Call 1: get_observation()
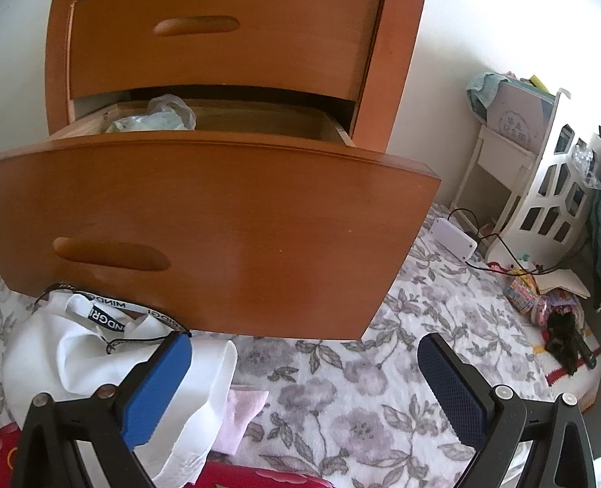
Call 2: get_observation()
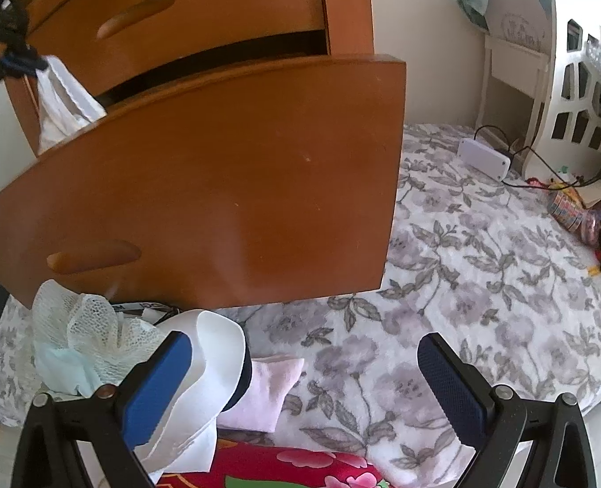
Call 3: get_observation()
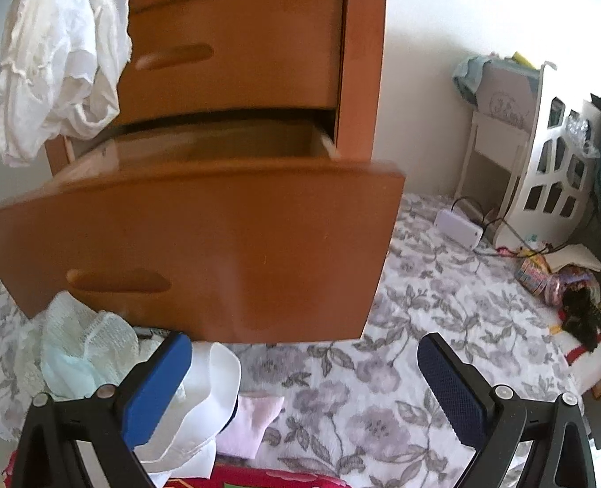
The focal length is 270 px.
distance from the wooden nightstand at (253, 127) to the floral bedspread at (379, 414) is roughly 43 centimetres
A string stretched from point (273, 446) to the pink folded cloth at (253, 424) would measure 3 centimetres.
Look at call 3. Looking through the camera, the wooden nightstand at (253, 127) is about 40 centimetres away.
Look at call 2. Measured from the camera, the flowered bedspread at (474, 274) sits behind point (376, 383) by 7 centimetres.
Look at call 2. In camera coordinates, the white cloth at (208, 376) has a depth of 15 centimetres.
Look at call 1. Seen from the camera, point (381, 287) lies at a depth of 17 centimetres.
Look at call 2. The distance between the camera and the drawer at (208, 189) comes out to 11 centimetres.
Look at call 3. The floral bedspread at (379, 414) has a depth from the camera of 26 centimetres.
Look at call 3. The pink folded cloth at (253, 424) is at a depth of 24 centimetres.
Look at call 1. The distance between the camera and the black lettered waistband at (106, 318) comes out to 16 centimetres.
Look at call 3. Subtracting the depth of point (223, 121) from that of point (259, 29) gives -18 centimetres.
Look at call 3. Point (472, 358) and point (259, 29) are 50 centimetres apart.
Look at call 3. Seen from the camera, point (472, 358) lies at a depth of 31 centimetres.
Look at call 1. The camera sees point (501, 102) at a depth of 47 centimetres.
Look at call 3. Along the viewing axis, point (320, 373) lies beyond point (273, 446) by 8 centimetres.
